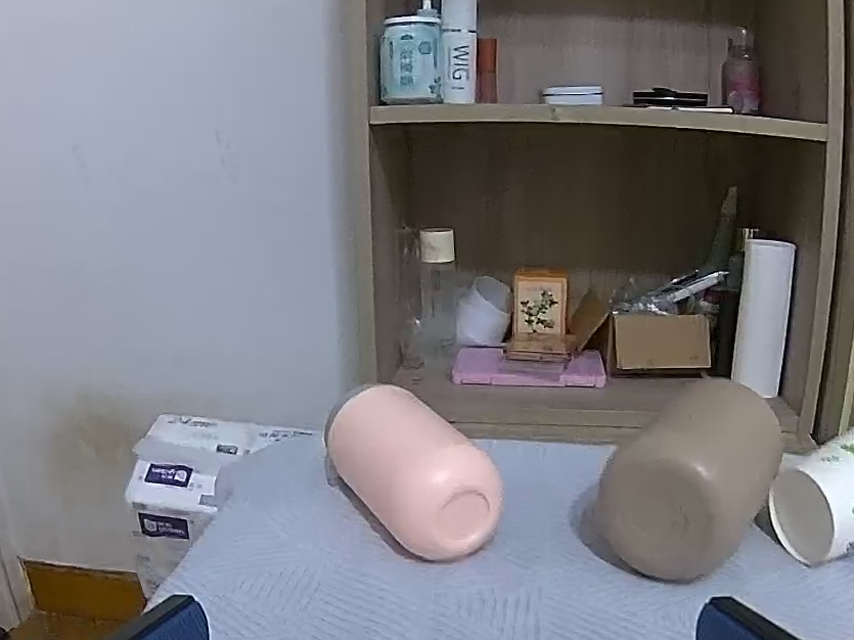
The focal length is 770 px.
Prompt: Getting the taupe cup seen at 686,485 to the pink cup seen at 415,474 means moving it which way on screen, right or left?
Response: Left

Prompt: Is the pink cup seen at 415,474 narrow enough for a parallel gripper with a 20 millimeters stroke?
Response: No

